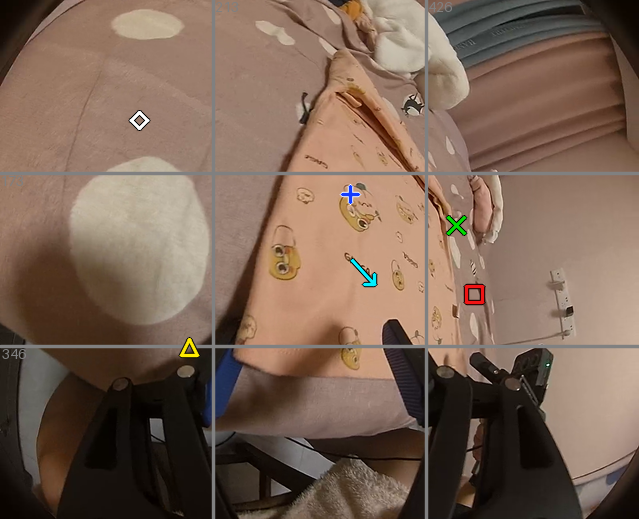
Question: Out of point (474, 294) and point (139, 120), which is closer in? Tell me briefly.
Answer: Between point (474, 294) and point (139, 120), the one more in the foreground is point (139, 120).

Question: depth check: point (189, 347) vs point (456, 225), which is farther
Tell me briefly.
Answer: Ranking point (189, 347) and point (456, 225) by depth, the farther comes out as point (456, 225).

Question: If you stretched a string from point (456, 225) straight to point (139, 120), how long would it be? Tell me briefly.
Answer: Between point (456, 225) and point (139, 120), the distance is 64.5 cm.

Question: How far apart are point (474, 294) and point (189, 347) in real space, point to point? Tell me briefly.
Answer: Measured in 3D, the distance from point (474, 294) to point (189, 347) is 63.5 cm.

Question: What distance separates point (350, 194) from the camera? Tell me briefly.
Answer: The range from the camera to point (350, 194) is 19.0 cm.

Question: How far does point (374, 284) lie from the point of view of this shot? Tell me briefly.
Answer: Along the camera's viewing axis, point (374, 284) is 18.0 cm out.

